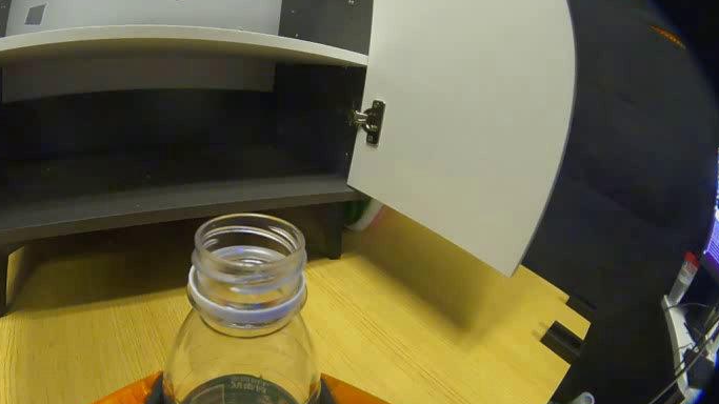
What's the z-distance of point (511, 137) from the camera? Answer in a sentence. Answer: Relative to the camera, point (511, 137) sits at a depth of 27.2 centimetres.
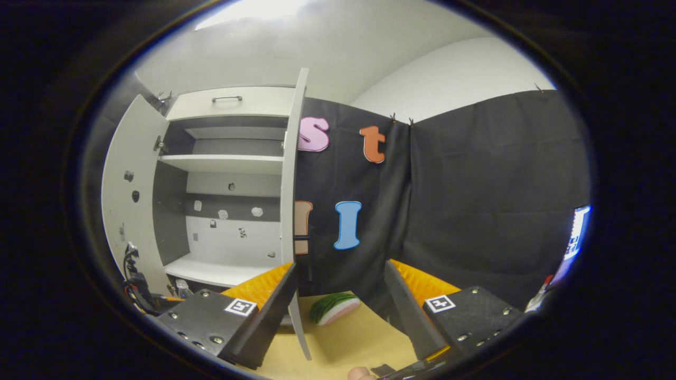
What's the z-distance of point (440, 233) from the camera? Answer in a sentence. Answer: Relative to the camera, point (440, 233) sits at a depth of 68.9 centimetres.
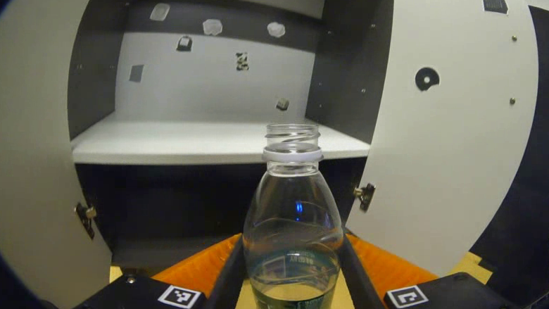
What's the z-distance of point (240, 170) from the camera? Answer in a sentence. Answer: Relative to the camera, point (240, 170) sits at a depth of 55.3 centimetres.
